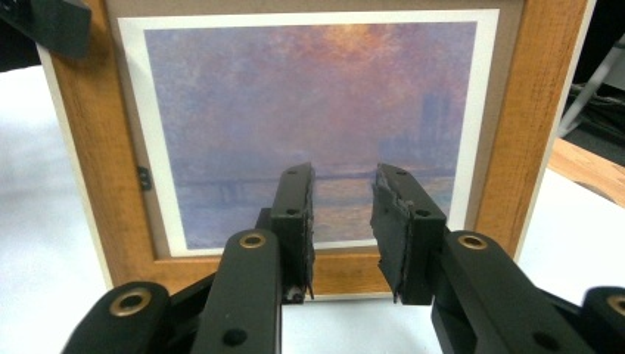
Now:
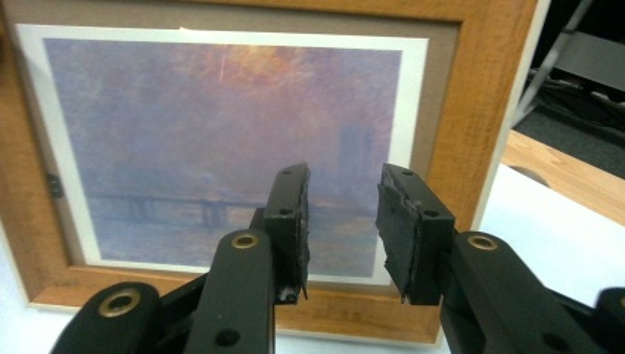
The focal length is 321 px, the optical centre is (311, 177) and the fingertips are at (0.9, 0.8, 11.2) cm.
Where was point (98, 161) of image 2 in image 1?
[190, 149]
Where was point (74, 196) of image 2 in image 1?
[163, 188]
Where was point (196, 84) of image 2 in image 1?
[293, 64]
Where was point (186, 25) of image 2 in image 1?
[285, 9]
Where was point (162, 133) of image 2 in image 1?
[257, 114]
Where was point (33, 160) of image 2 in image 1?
[127, 153]
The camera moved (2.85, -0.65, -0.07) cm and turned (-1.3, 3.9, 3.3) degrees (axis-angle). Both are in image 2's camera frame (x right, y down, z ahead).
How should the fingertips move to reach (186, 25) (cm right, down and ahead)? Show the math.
Same point in image 1: (285, 9)
Lens distortion: small
Corrected for the turn = (285, 9) rotated by (1.3, -3.9, -3.3) degrees = (252, 1)
Shift in x = 252 - 186 = 66 px
Pixels from centre = 252 - 311 = -59 px
Depth = (focal length * move right - pixels from centre * move ahead) / shift = (321 * 2.85 - (-59) * (-0.07)) / 66 = (914.85 - 4.13) / 66 = 910.72 / 66 = 13.8 cm
Right of the camera = (x - centre x) * depth / focal length = (186 - 311) * 13.8 / 321 = -5.4 cm
Down from the camera = (y - centre y) * depth / focal length = (25 - 177) * 13.8 / 321 = -6.5 cm
From the fingertips = (right, down, depth) - fingertips = (-5.4, -6.5, 13.8) - (0.9, 0.8, 11.2) = (-6.3, -7.3, 2.6) cm
Between the fingers? no
